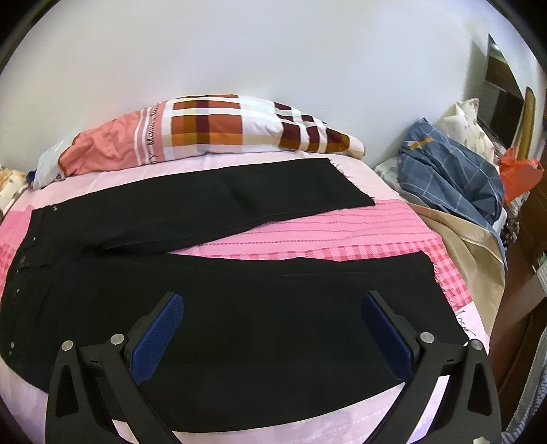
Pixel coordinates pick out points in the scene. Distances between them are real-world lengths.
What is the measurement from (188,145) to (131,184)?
161 millimetres

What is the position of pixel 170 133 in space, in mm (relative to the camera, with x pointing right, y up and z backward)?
(-233, 225, -399)

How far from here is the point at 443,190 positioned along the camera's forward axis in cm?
49.1

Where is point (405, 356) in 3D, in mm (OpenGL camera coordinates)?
(51, -47, -58)

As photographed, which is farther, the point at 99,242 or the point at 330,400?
the point at 99,242

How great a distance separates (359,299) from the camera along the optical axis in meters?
0.234

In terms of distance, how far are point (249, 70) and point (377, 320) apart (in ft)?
2.081

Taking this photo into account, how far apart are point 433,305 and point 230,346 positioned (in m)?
0.283

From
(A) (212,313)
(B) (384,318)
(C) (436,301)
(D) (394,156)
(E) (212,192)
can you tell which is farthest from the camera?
(D) (394,156)

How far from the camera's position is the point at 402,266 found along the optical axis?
280mm

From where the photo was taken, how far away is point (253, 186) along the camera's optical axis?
1.257 feet

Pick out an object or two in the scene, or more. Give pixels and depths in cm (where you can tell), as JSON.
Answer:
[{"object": "tan cover", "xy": [461, 246]}, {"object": "pants", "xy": [239, 300], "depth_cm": 21.9}]

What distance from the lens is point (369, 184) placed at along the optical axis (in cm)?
46.7

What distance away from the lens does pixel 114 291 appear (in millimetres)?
188

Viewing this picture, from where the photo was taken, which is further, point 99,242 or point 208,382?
point 99,242

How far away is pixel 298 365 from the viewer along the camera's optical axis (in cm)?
17.3

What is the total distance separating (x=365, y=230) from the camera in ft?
1.104

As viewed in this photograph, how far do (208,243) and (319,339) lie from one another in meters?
0.189
